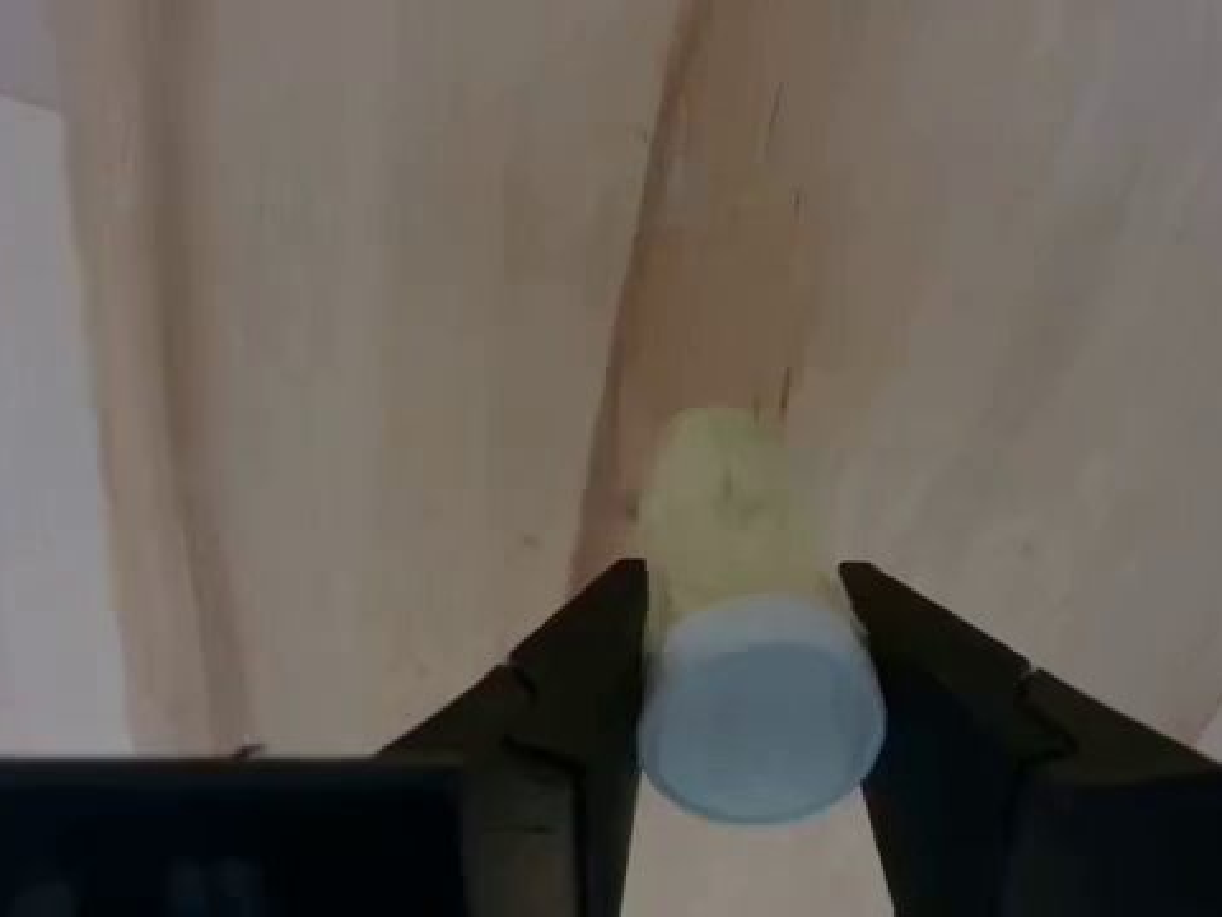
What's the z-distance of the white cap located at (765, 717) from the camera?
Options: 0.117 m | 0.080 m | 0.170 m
0.080 m

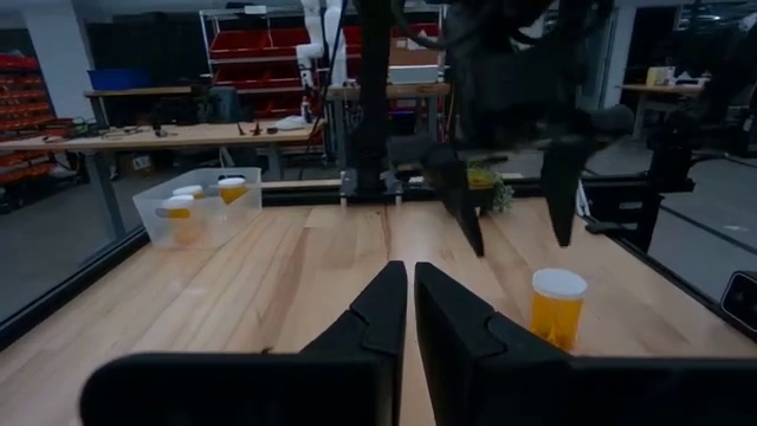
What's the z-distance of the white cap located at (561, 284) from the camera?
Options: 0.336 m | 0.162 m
0.336 m

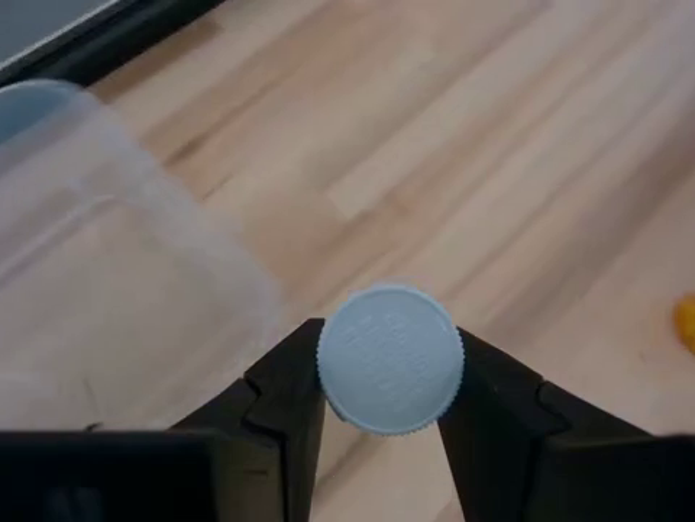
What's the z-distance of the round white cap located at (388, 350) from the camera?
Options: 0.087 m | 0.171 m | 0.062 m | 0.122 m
0.087 m

